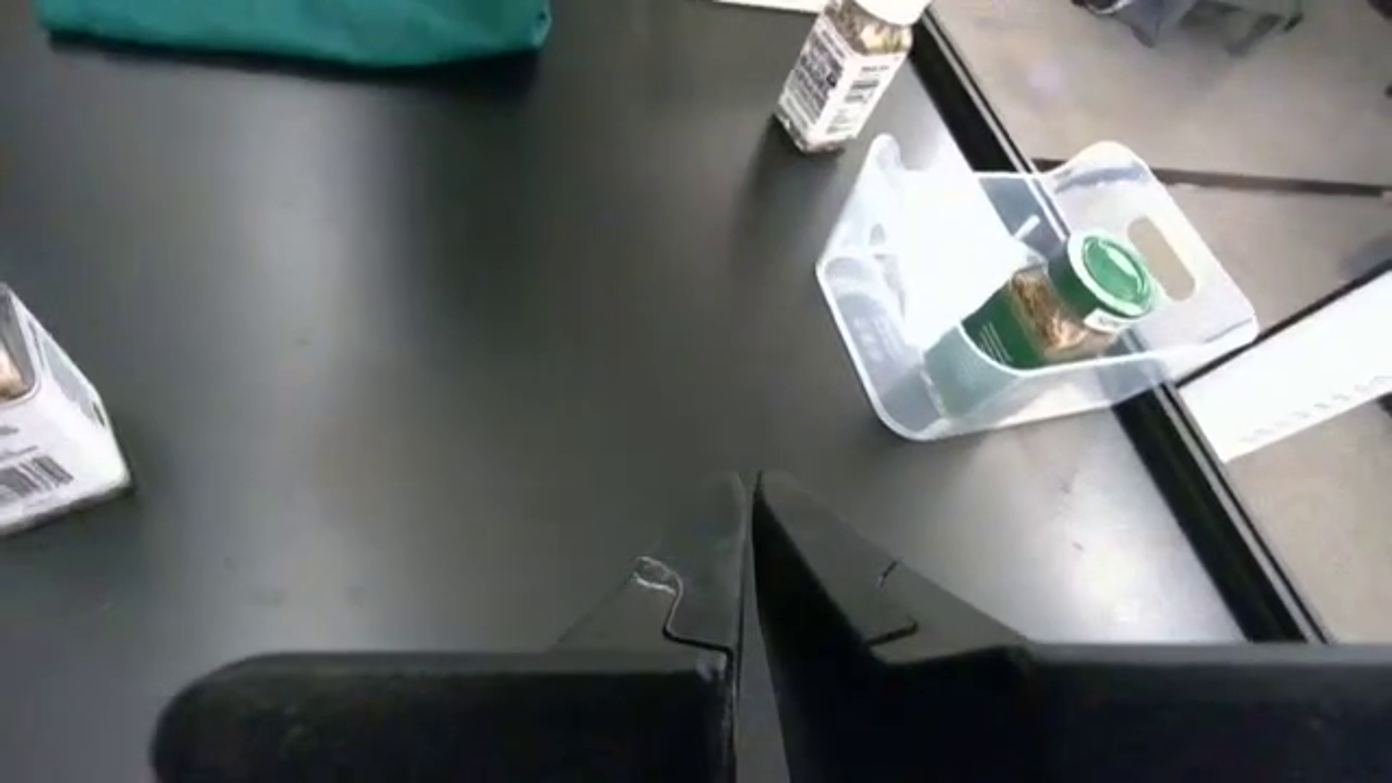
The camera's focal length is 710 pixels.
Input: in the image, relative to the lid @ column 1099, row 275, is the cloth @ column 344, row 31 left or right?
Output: left
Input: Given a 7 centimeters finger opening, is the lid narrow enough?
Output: Yes.
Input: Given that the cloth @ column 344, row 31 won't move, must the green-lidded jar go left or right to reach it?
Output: left
